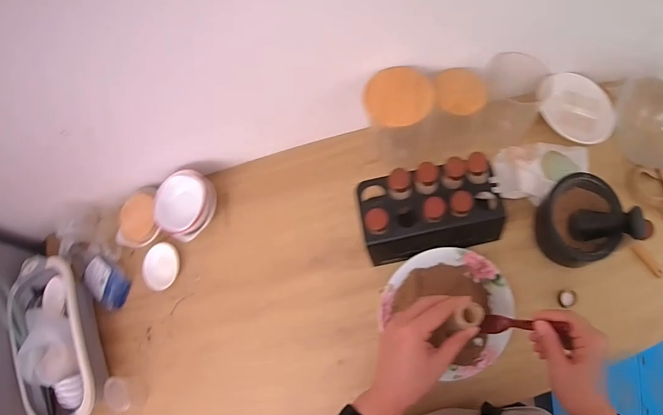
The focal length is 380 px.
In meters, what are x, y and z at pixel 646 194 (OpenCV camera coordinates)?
(0.555, -0.028, 0.505)

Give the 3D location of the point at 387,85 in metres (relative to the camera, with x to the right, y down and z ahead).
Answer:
(0.076, -0.172, 0.514)

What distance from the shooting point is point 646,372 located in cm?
86.5

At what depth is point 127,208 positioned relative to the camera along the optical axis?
2.224 feet

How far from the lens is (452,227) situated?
518mm

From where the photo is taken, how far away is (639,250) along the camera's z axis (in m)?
0.48

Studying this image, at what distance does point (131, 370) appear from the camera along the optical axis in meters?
0.64

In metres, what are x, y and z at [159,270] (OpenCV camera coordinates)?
(-0.331, 0.115, 0.668)

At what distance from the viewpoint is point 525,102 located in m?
0.54

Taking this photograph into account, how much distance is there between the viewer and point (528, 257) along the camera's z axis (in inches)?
21.59

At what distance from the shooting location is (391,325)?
383 millimetres

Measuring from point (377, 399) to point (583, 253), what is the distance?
36.8 cm

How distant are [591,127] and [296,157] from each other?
1.769 feet

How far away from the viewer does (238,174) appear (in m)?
0.72

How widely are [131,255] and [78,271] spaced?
15.3cm

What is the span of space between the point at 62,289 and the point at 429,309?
2.288 feet

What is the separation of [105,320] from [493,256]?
2.546 ft
